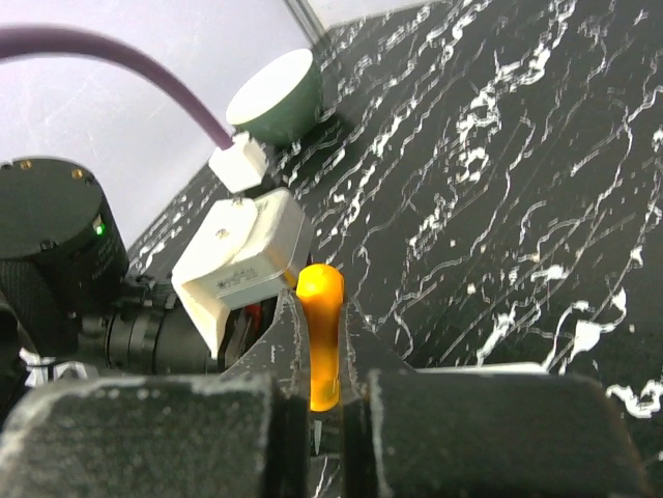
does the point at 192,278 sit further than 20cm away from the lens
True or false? false
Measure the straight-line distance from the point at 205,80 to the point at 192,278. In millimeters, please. Around 705mm.
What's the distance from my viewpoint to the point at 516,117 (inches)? I'd estimate 14.9in.
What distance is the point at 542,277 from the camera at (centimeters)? I'd estimate 27.3cm.
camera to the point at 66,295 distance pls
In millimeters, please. That's 178mm.
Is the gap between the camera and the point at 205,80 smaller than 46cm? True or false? false
